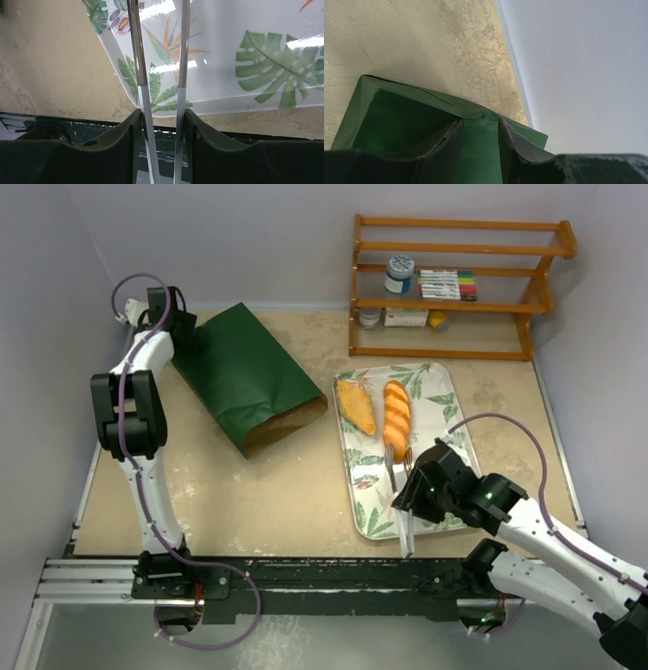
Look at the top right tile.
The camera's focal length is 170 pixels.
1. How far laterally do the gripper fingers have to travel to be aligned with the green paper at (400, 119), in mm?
left 62
